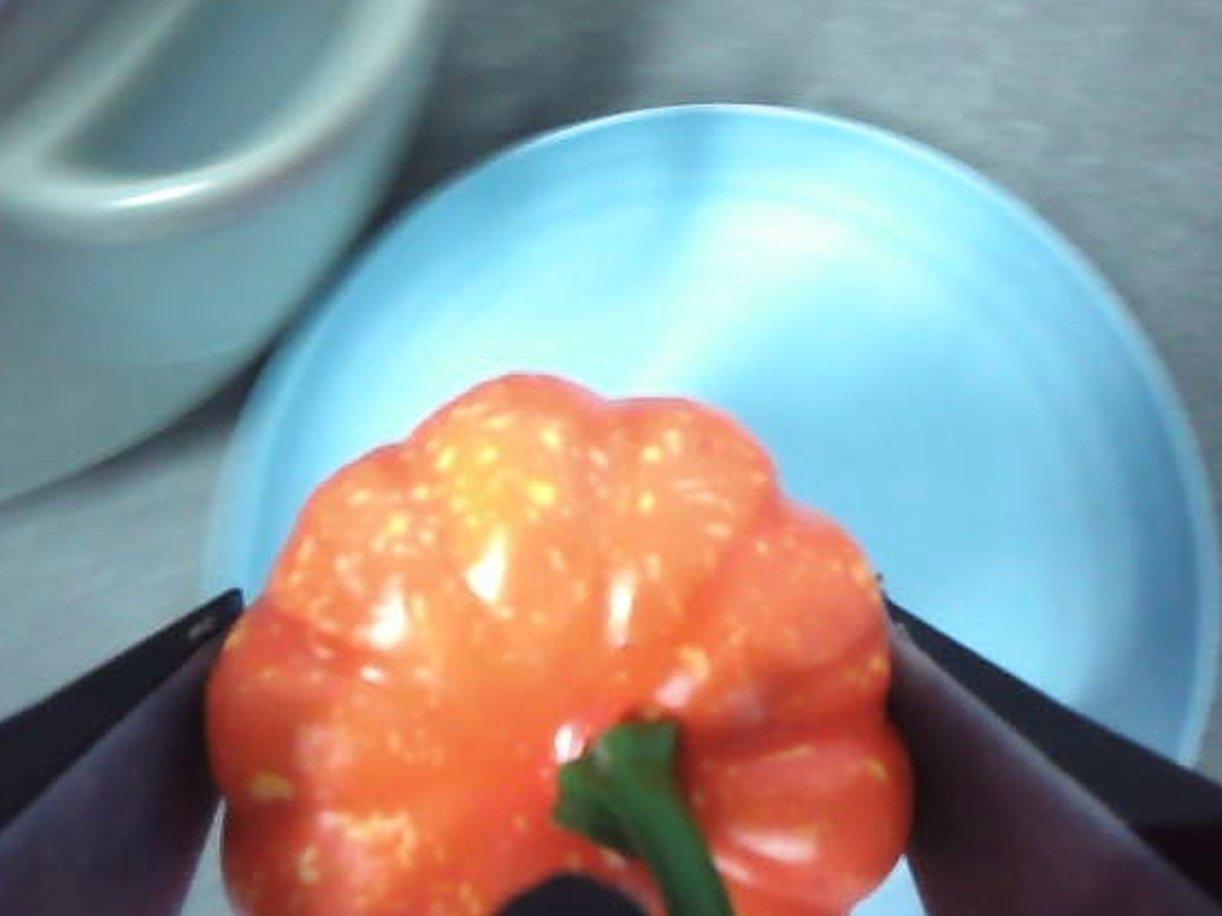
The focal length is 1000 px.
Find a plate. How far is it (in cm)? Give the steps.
Pixel: (981, 362)
Edges: (314, 317), (1199, 470)
Apparent size = sqrt((1199 - 314)^2 + (470 - 317)^2) = 898 px
Physical size: about 18.9 cm
Distance = focal length * physical size / apparent size = 1000 * 18.9 / 898 = 21.0 cm
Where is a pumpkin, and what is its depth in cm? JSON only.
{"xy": [559, 653], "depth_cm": 9.1}
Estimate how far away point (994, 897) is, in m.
0.10
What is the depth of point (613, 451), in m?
0.10
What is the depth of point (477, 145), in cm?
25.6
